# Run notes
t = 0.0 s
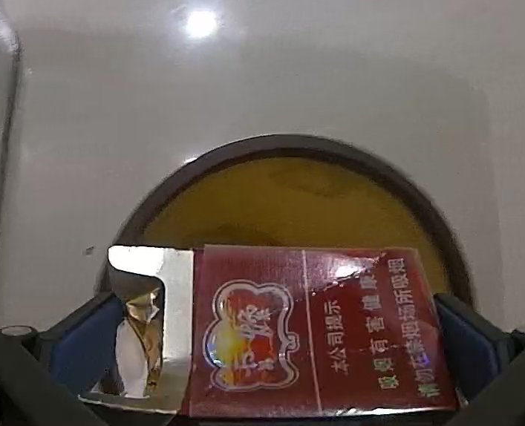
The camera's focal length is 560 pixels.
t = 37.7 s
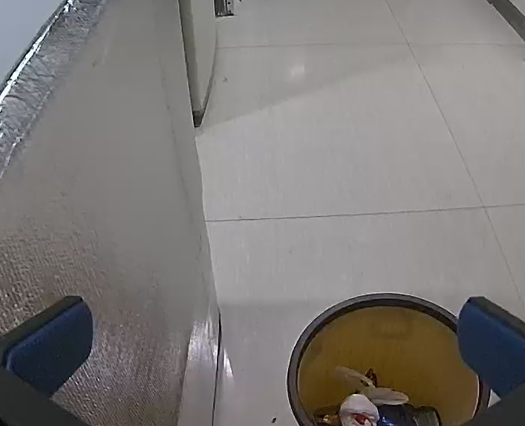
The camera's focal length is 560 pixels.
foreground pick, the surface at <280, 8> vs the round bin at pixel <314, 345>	The round bin at pixel <314, 345>
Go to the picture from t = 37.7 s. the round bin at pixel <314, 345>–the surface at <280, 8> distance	157 cm
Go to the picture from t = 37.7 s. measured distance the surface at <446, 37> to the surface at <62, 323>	190 cm
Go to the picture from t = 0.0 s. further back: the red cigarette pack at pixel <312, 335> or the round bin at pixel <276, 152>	The round bin
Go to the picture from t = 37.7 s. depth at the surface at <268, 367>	94 cm
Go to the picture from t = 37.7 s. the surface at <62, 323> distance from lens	12 cm
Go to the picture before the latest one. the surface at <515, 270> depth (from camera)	67 cm
